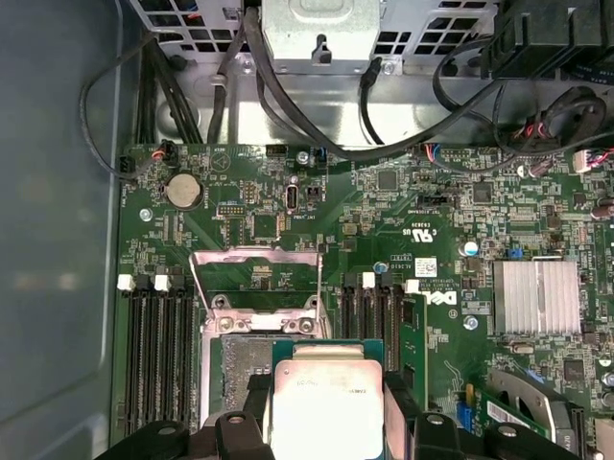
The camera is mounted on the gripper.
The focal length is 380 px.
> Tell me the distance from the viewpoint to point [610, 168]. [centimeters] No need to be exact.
23
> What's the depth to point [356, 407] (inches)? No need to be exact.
6
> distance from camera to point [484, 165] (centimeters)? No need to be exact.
23
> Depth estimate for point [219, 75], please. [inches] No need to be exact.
10
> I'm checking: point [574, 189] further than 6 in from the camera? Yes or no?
yes
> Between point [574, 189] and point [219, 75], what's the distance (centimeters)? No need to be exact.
24
